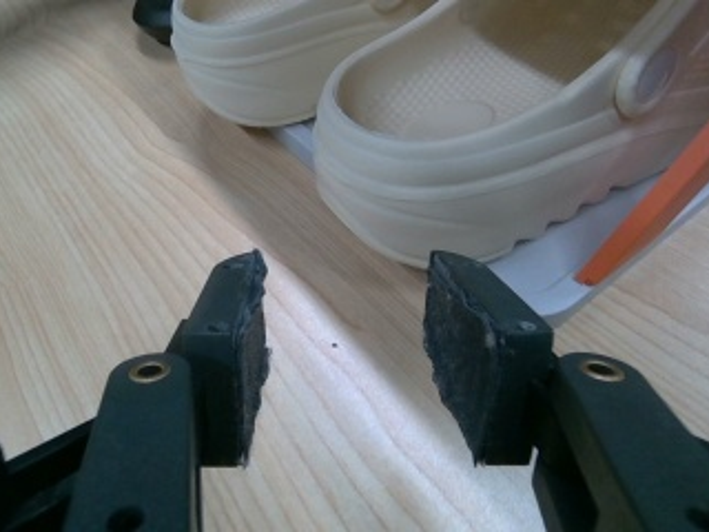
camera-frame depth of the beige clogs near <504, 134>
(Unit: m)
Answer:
The distance from the camera to the beige clogs near <504, 134> is 0.148 m.
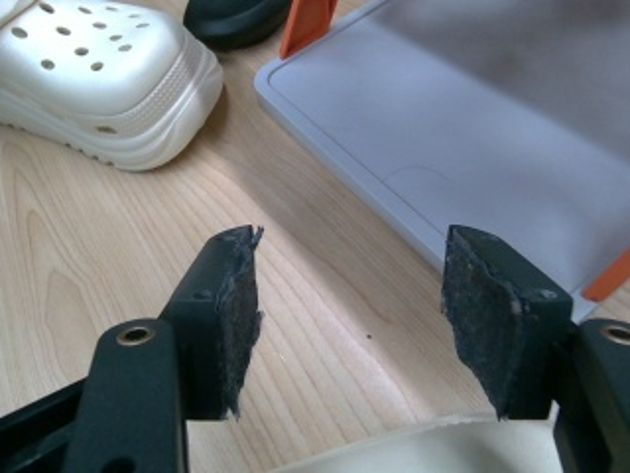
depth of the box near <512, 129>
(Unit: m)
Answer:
The distance from the camera to the box near <512, 129> is 0.226 m.
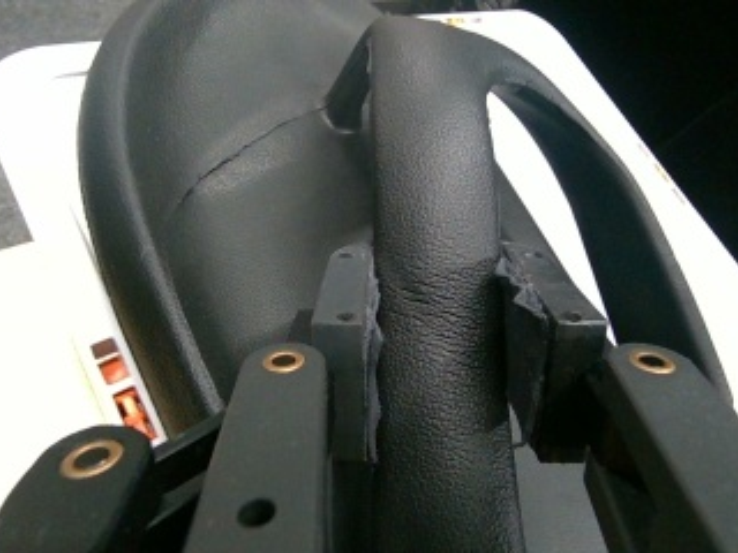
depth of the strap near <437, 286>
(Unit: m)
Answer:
The distance from the camera to the strap near <437, 286> is 0.098 m.
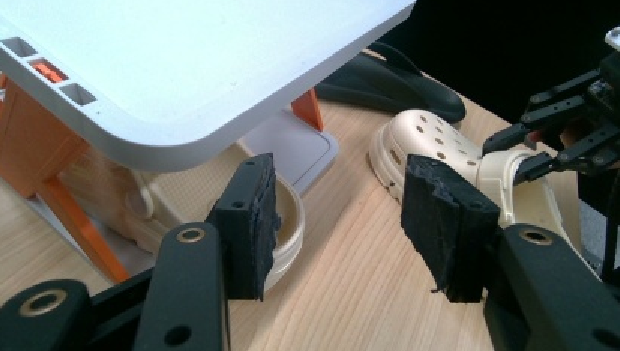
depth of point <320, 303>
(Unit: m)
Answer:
The distance from the camera to point <320, 303> is 0.252 m.
